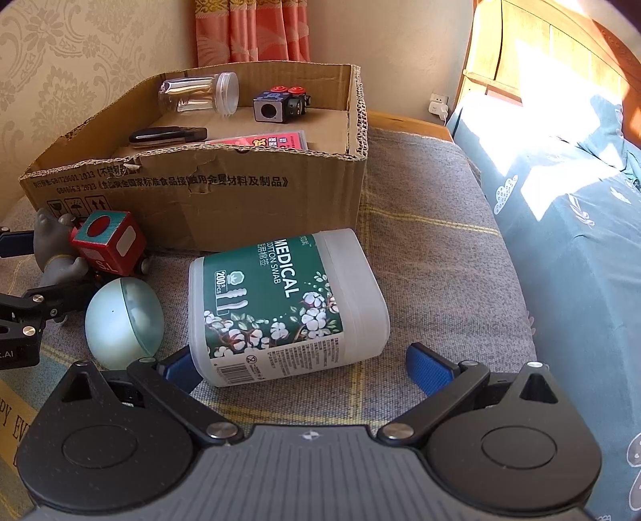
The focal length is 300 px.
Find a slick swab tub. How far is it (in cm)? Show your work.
Pixel: (289, 304)
Endpoints: (188, 327), (380, 289)
Size in pixels = sqrt((380 - 188)^2 + (327 - 289)^2) = 196 px
Actual size ≈ 8.3 cm
Depth = focal length * actual size / size in pixels = 300 * 8.3 / 196 = 12.7 cm
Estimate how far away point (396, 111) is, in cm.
119.5
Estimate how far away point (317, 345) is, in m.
0.12
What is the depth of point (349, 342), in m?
0.12
